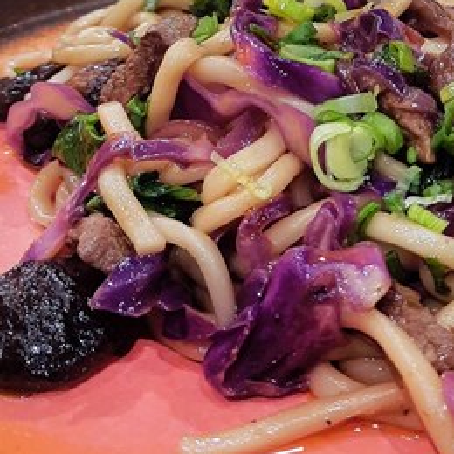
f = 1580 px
What distance separates the green herb leaf at pixel (x=165, y=196) from the camera? Reply in plain English.
Answer: Approximately 44.0 cm.
What distance separates pixel (x=437, y=72) from the camera? Reply in plain English.
Answer: Approximately 44.9 cm.
What distance separates pixel (x=102, y=292) from the camera? Reply in plain English.
Answer: Approximately 40.4 cm.
What distance separates pixel (x=219, y=400) from the camera? Reply in plain English.
Answer: Approximately 39.1 cm.
What distance separates pixel (x=37, y=332) from the camera? Reply in plain English.
Answer: Approximately 39.1 cm.
Not the pixel distance, the real one: how far is pixel (x=37, y=332) from the green herb leaf at pixel (x=165, y=196)? Reply in plain English.
Answer: About 6.1 cm, straight-line.
what is distance between pixel (x=219, y=400) and pixel (x=102, y=292)
Reply in plain English.
Answer: About 4.2 cm apart.
